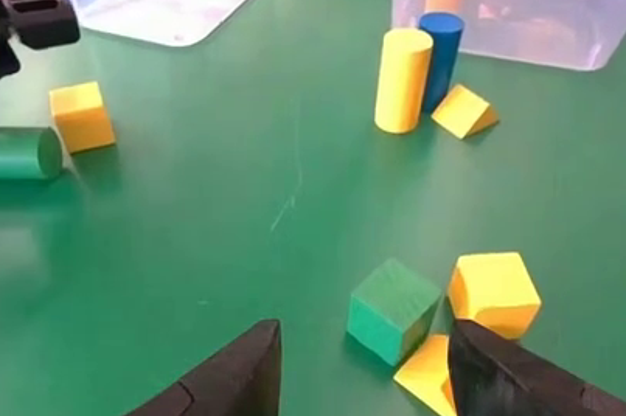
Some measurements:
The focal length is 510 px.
Q: Give the fingertip-relative position of the yellow wedge, gripper frame. Report lengths in inches.
A: 1.3 inches to the right; 2.7 inches down; 3.6 inches forward.
Q: Does the direction the gripper faces take it within 0.7 inches of the green cube at pixel <392, 309>?
A: No.
Q: From the jaws, how far left or right is the yellow cube at pixel <494, 291>, in inches?
A: 2.6 inches to the right.
Q: Advance the TCP 2 inches along its approach direction: would it remain short of the green cube at pixel <392, 309>?
A: Yes.
Q: How far must you still advance to be level with the yellow cube at pixel <494, 291>, in inches?
A: Roughly 4.3 inches.
